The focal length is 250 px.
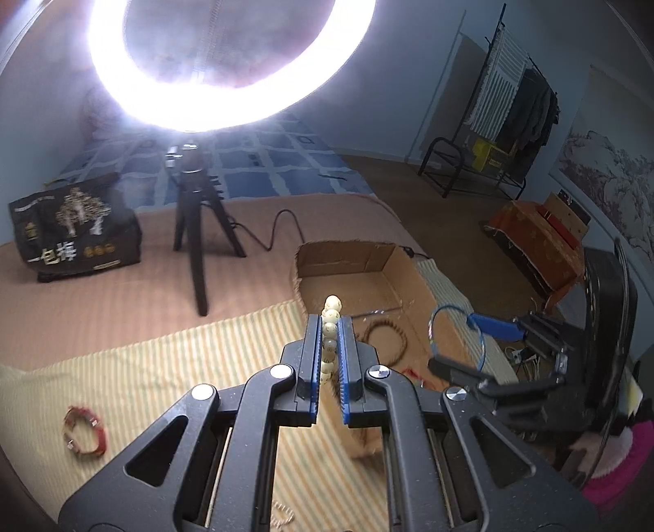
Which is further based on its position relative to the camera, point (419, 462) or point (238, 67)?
point (238, 67)

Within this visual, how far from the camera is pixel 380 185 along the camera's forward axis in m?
1.49

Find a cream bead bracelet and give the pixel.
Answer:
[331, 310]

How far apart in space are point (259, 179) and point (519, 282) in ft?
4.75

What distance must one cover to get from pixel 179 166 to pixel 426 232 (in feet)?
3.99

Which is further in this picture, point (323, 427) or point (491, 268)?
point (491, 268)

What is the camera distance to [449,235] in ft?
4.18

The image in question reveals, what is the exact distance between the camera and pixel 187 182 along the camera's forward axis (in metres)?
0.23

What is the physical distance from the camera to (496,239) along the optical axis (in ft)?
4.62

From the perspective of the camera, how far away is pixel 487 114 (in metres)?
1.36

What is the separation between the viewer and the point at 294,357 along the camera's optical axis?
0.09 m

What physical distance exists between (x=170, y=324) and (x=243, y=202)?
0.932 feet

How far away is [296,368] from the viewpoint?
0.278 ft

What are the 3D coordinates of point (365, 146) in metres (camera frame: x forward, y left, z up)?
(1.758, -0.283, 0.844)

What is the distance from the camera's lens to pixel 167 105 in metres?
0.16

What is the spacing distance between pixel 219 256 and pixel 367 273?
0.24 m

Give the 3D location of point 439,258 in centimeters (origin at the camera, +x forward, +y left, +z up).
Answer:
(110.1, -52.2, 0.2)

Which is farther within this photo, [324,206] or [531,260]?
[531,260]

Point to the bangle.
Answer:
(433,327)
